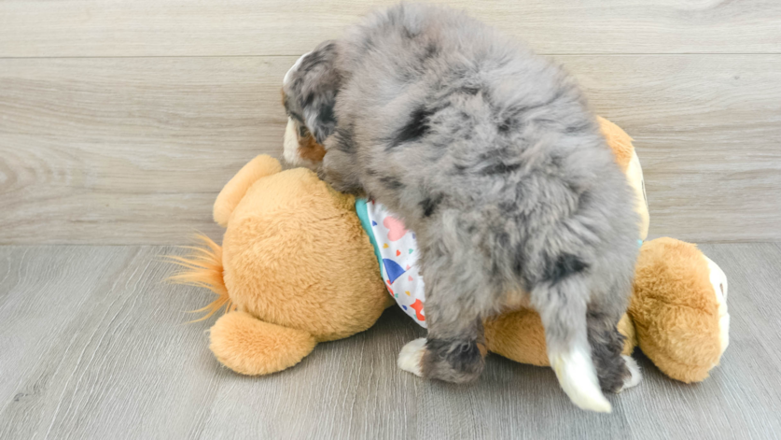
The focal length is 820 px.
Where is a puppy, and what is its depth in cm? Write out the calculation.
Pixel: (480, 186)
Edge pixels: (356, 26), (631, 382)
Size in pixels = √((631 - 356)² + (382 - 26)²) = 450 px
Physical size ≈ 32.5 cm
Depth = focal length · physical size / size in pixels = 820 · 32.5 / 450 = 59.2 cm
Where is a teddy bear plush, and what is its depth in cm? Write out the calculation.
Pixel: (343, 290)
Edge pixels: (175, 261), (724, 305)
Size in pixels = √((724 - 175)² + (305 - 261)²) = 551 px
Physical size ≈ 47.0 cm
Depth = focal length · physical size / size in pixels = 820 · 47.0 / 551 = 69.9 cm
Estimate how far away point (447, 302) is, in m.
0.589
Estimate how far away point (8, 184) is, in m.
0.865
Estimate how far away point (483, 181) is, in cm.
57.6
